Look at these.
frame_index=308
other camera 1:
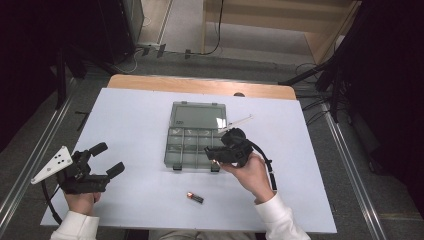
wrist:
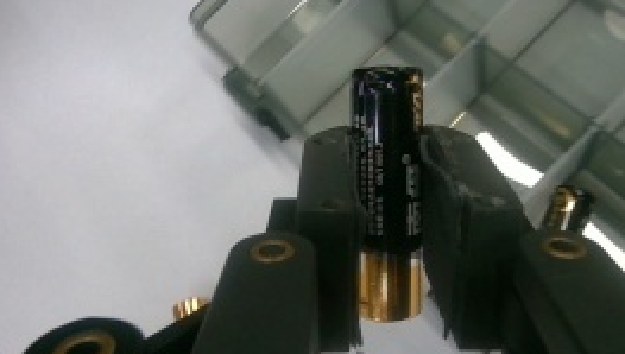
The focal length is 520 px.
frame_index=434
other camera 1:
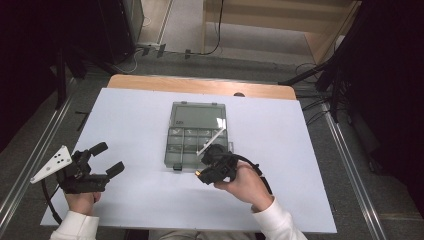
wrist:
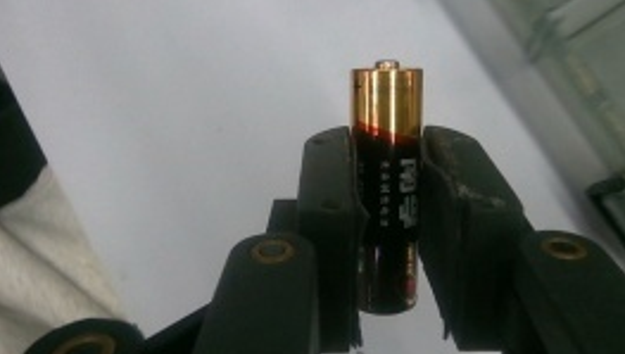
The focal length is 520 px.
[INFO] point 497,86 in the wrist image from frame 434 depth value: 17.1 cm
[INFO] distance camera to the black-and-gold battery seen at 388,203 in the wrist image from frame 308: 9.1 cm
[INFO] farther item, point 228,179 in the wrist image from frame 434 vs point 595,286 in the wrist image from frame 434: Point 228,179 in the wrist image from frame 434
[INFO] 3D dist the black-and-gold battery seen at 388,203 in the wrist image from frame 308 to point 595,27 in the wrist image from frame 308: 16.0 cm
